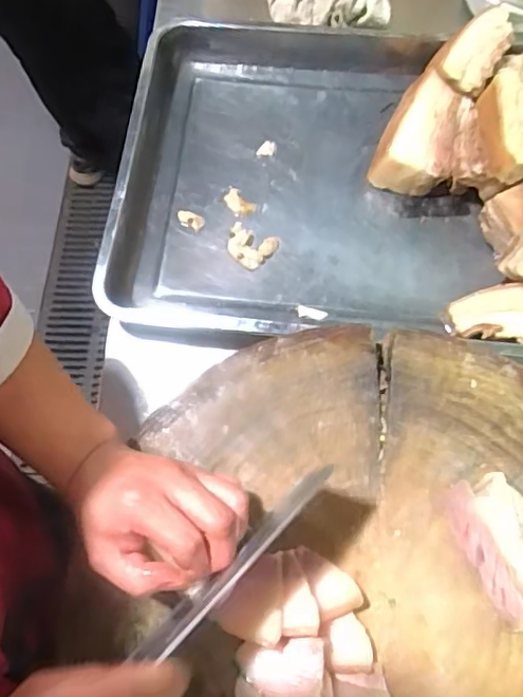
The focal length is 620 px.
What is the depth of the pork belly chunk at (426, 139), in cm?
68.5
